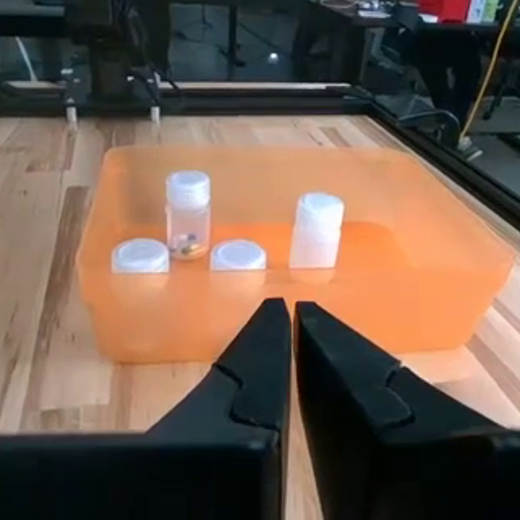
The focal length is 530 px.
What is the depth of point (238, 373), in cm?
7.1
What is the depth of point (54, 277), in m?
0.38
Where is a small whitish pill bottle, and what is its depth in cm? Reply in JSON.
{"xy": [185, 182], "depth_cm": 36.7}
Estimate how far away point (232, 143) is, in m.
0.65
